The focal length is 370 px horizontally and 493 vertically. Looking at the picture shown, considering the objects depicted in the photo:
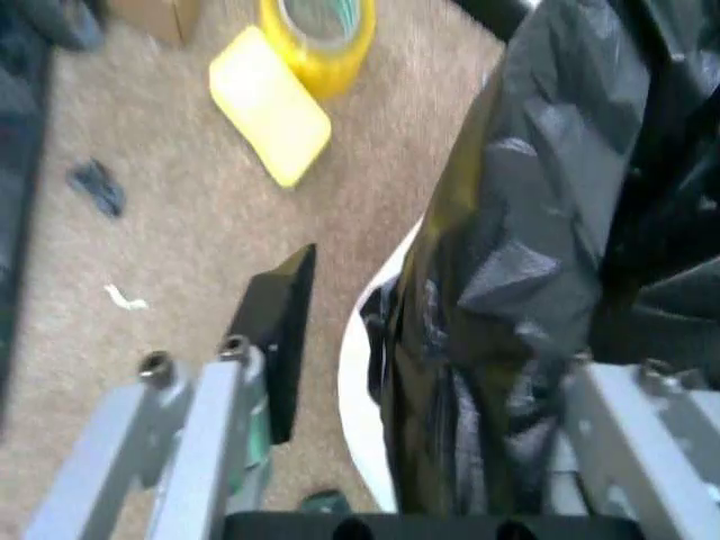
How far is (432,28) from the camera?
17.83 inches

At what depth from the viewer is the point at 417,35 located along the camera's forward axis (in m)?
0.45

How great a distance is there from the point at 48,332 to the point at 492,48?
20.67 inches

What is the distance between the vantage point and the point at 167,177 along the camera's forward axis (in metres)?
0.33

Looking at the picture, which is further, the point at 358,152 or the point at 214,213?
the point at 358,152

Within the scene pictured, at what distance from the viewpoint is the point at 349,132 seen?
403 millimetres

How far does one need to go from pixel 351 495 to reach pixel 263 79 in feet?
1.02

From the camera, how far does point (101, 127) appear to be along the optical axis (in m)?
0.31

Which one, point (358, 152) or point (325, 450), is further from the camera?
point (358, 152)

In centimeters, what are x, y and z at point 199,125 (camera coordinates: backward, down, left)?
(-34.2, -10.4, 15.0)

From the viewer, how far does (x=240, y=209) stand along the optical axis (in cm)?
34.5

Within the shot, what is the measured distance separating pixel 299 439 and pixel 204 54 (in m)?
0.29

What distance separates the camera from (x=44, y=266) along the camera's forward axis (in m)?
0.29

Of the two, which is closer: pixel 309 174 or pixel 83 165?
pixel 83 165

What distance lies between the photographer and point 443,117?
0.44 metres

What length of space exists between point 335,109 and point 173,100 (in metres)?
0.16

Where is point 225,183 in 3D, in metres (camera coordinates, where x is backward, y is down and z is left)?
(-0.343, -0.063, 0.125)
